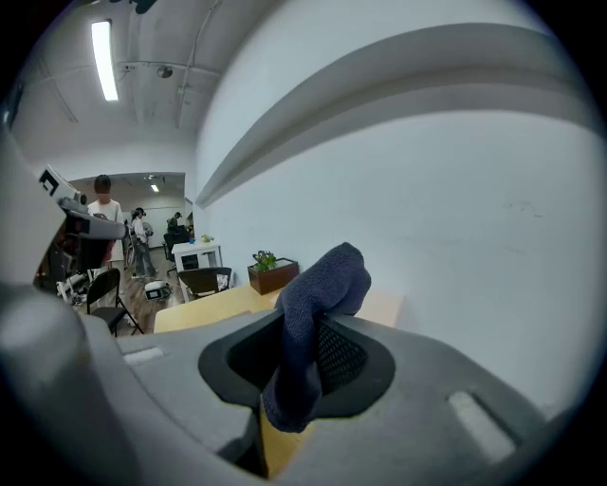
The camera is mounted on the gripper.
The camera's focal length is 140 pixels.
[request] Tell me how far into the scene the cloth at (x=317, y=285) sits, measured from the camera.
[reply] 0.095 m
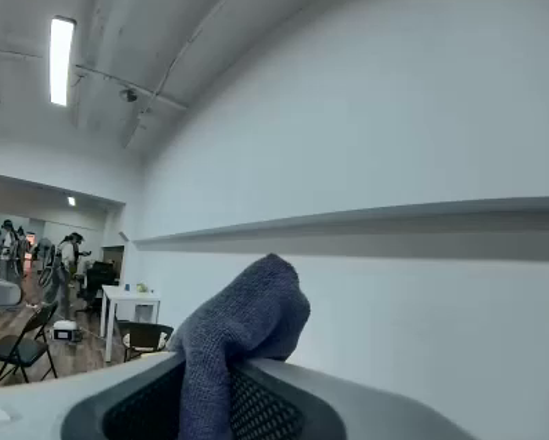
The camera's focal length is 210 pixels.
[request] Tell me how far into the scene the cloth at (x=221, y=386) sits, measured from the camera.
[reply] 0.073 m
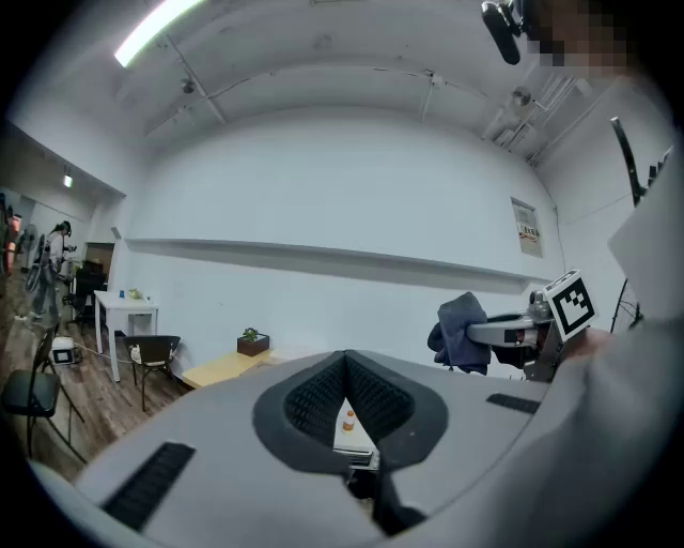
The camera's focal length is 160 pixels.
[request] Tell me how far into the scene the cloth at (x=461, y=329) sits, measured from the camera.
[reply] 0.224 m
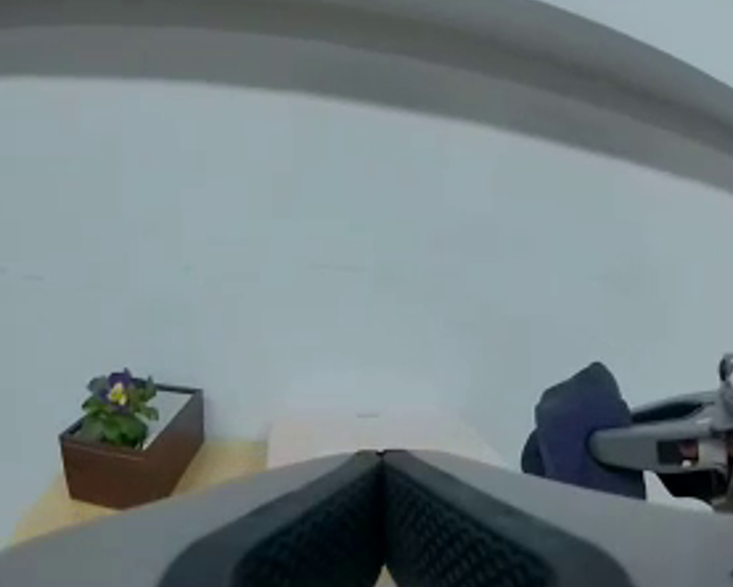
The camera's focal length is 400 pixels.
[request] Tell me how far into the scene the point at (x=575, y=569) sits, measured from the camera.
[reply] 0.055 m
